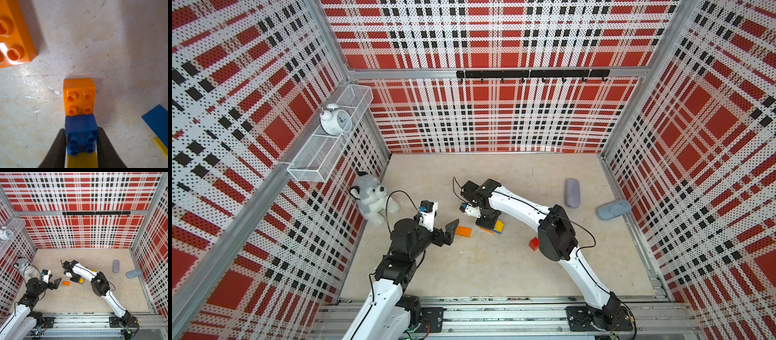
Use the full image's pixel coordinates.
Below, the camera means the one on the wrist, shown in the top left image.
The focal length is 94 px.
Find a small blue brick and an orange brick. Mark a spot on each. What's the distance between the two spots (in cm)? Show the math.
Small blue brick: at (81, 127), depth ≈ 8.4 cm
Orange brick: at (78, 100), depth ≈ 9.3 cm
Gap in the image plane ≈ 2.1 cm
Depth gap = 9.3 - 8.4 = 0.9 cm
Distance = √(gap in the image plane² + depth gap²) = √(2.1² + 0.9²) = 2.3 cm
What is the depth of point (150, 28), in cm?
9.3
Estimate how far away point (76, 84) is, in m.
0.093
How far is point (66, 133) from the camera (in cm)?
8.1
